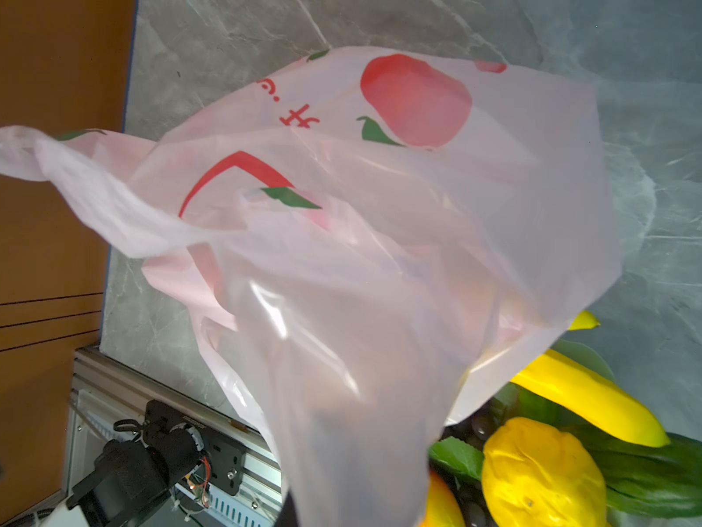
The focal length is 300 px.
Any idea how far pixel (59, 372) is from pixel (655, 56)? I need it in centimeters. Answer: 94.7 centimeters
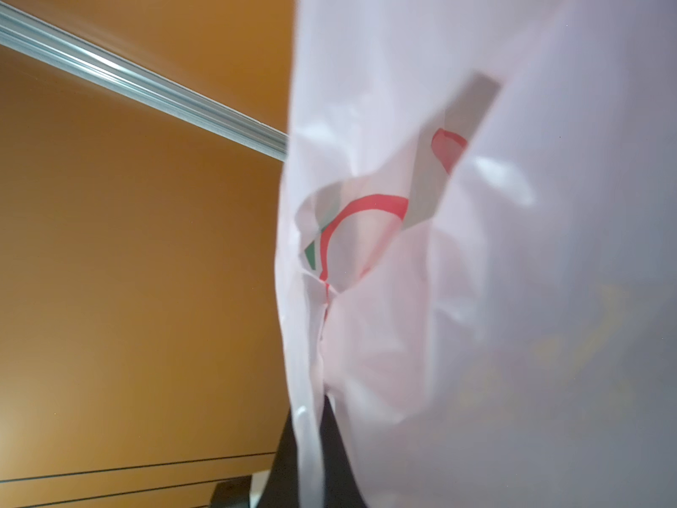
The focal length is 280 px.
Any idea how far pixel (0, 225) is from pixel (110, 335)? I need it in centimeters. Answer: 22.9 centimeters
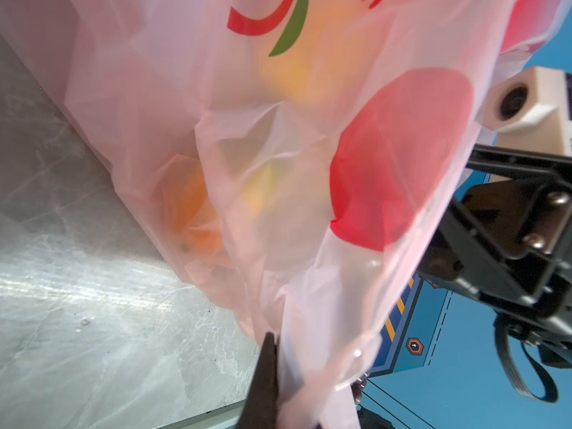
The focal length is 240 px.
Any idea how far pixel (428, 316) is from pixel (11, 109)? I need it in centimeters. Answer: 92.2 centimeters
